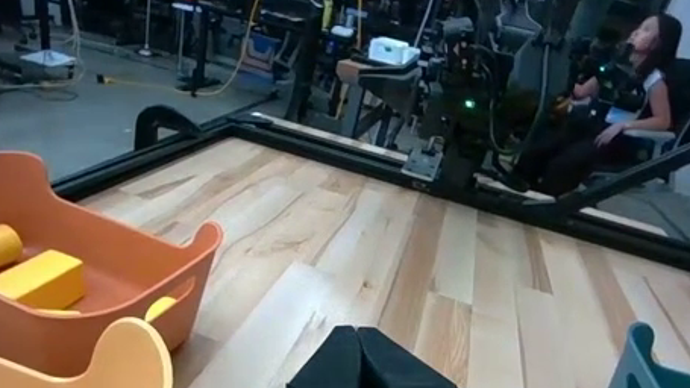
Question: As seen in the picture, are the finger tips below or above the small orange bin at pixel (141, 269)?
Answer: Below

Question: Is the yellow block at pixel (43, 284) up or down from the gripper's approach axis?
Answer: Down

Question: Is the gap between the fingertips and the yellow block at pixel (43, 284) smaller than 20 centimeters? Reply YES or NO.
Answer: NO

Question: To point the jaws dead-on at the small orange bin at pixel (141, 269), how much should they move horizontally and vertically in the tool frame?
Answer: 14.0 centimeters left; 7.2 centimeters down

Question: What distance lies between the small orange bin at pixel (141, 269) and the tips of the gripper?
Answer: About 29.6 centimeters

